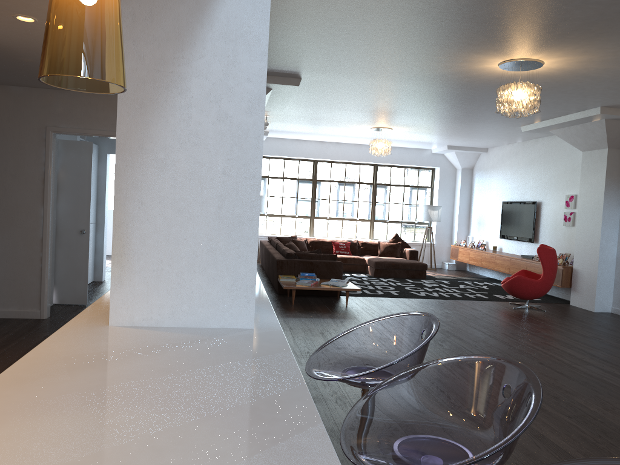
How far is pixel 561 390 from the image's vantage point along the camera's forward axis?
4.44 metres

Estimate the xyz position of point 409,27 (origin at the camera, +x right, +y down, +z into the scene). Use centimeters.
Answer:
(86, -177, 465)

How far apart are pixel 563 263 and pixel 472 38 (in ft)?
18.4

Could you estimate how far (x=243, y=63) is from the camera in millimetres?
2252

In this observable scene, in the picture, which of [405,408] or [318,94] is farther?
[318,94]

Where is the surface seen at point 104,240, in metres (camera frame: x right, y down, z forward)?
(-3.31, 0.13, 8.65)

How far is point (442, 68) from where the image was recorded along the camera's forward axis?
5.91 meters

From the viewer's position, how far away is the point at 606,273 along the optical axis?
8369 millimetres

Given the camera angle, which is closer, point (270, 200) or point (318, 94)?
point (318, 94)

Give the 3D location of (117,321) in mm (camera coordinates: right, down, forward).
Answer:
(-799, 369, 2233)

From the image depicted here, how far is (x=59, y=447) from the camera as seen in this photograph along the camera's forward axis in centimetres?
114

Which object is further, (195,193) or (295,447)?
(195,193)

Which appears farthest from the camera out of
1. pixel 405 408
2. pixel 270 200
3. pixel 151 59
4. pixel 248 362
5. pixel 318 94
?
pixel 270 200

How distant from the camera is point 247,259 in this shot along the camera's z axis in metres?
2.30

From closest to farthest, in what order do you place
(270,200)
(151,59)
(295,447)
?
(295,447) < (151,59) < (270,200)

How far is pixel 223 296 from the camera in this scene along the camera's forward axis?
2.30m

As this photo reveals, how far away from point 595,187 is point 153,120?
320 inches

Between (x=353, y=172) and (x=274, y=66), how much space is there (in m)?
7.60

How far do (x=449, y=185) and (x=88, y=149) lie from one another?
9442mm

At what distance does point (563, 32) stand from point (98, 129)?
15.4ft

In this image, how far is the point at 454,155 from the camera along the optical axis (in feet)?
43.1

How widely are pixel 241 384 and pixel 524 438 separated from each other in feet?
8.37

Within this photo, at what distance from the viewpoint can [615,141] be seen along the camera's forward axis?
8.15m
